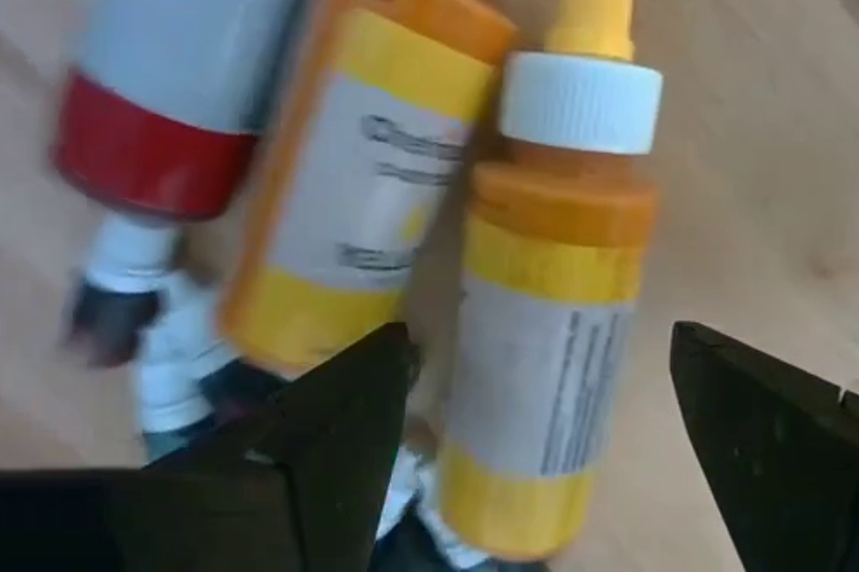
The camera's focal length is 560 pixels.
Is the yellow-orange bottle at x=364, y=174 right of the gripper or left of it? left
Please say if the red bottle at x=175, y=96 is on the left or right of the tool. left
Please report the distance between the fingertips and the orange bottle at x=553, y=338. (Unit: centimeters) 1.1 centimeters
